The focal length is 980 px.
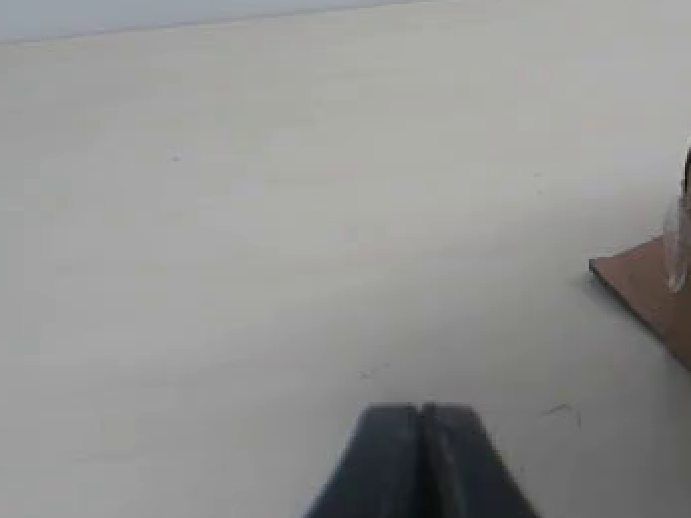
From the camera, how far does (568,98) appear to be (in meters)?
0.52

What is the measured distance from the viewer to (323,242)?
17.19 inches

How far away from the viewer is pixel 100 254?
451 millimetres

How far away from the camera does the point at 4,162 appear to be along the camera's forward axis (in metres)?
0.53

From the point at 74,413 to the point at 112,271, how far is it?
85 mm

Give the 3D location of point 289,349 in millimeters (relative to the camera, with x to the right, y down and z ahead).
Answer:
(-21, 35, 383)

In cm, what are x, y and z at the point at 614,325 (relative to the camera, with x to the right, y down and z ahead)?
(10.2, 2.5, 36.8)

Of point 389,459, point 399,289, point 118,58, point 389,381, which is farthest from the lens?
point 118,58

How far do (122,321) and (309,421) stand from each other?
103 mm

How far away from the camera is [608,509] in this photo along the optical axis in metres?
0.30

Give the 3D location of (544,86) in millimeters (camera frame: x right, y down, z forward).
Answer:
(109, -95, 529)

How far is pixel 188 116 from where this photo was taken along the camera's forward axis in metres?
0.55

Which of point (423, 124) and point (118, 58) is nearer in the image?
point (423, 124)

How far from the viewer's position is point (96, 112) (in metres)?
0.57

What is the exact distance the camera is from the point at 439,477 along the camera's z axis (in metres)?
0.10

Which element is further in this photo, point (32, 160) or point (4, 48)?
point (4, 48)

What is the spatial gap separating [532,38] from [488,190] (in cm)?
16.7

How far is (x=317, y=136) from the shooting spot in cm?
51.3

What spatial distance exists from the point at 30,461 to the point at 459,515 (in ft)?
0.97

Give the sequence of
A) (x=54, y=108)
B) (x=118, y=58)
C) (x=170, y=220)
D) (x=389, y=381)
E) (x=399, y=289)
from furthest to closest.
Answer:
(x=118, y=58), (x=54, y=108), (x=170, y=220), (x=399, y=289), (x=389, y=381)

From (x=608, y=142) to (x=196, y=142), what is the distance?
21.4 cm

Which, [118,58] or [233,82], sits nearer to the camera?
[233,82]
